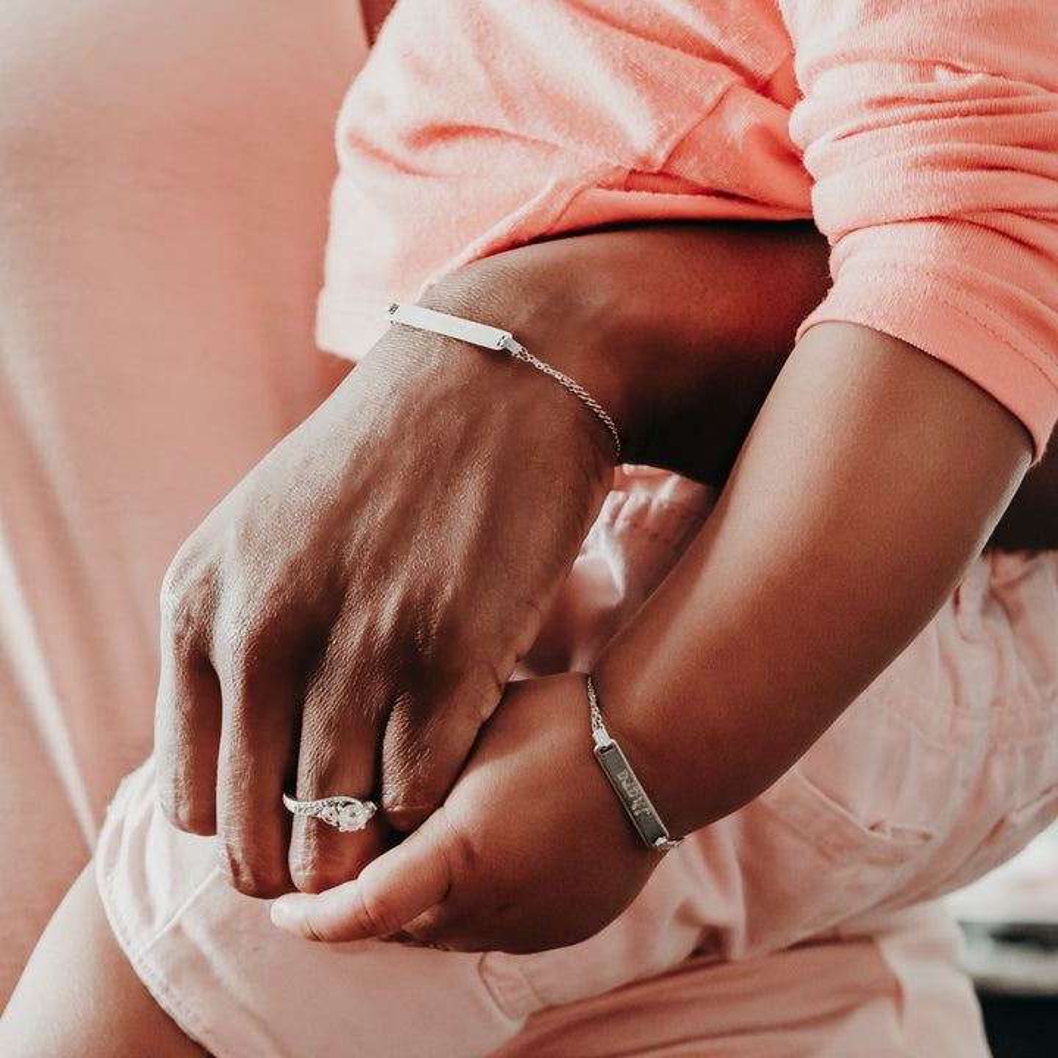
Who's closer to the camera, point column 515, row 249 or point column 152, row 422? Point column 515, row 249.
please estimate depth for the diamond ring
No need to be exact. 35 cm.
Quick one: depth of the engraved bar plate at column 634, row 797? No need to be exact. 34 cm.
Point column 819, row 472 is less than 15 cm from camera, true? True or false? False.
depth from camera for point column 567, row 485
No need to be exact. 36 cm.
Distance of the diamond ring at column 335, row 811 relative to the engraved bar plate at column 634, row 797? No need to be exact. 6 cm.
